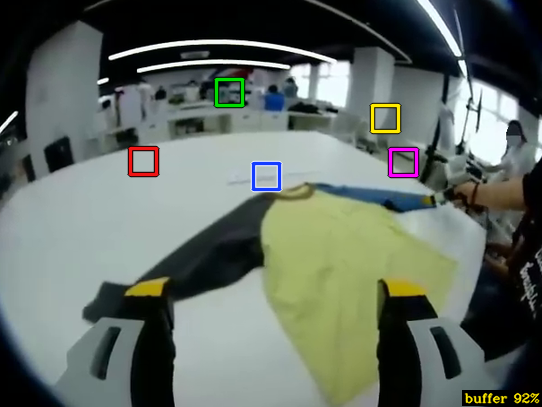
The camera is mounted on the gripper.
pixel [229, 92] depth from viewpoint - 4.92m
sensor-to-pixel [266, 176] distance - 0.54m
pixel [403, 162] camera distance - 3.53m
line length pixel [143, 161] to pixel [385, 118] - 4.79m
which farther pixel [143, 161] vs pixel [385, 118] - Pixel [385, 118]
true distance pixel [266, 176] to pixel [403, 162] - 4.35m
